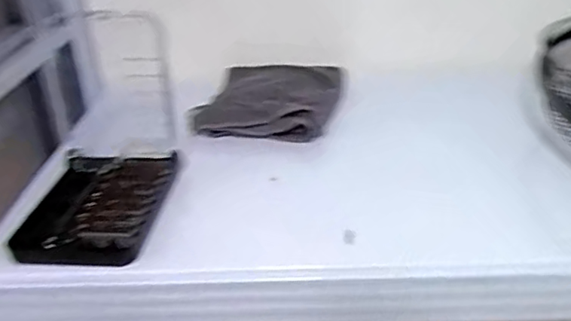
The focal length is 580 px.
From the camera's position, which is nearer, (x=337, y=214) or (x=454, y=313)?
(x=454, y=313)

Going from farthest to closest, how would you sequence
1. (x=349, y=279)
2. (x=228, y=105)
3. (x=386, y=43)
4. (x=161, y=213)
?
1. (x=386, y=43)
2. (x=228, y=105)
3. (x=161, y=213)
4. (x=349, y=279)

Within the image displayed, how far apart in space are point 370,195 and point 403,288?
0.164 metres

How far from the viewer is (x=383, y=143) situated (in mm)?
633

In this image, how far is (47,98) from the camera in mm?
717

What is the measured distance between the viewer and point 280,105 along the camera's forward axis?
652 mm

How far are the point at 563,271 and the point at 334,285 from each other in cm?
17.4

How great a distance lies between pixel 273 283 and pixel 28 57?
42.0 cm

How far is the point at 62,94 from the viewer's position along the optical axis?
2.434ft

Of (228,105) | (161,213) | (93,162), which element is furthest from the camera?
(228,105)

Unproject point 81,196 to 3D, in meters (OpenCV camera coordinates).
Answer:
(-0.181, 0.032, 0.515)

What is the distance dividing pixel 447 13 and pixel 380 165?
0.796 feet

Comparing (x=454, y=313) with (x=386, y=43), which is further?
(x=386, y=43)

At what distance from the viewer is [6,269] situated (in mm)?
469

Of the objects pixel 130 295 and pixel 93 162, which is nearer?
pixel 130 295

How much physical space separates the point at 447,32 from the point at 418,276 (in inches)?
15.84

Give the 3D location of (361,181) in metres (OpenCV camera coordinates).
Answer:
(0.079, 0.022, 0.604)

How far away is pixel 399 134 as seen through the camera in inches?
25.15

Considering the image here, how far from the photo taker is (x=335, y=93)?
2.295ft

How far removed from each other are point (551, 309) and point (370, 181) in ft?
0.699

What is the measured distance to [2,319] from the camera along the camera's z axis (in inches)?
18.54

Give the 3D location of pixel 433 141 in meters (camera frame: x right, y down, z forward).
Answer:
(0.161, -0.021, 0.630)

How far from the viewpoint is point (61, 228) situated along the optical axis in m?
0.480
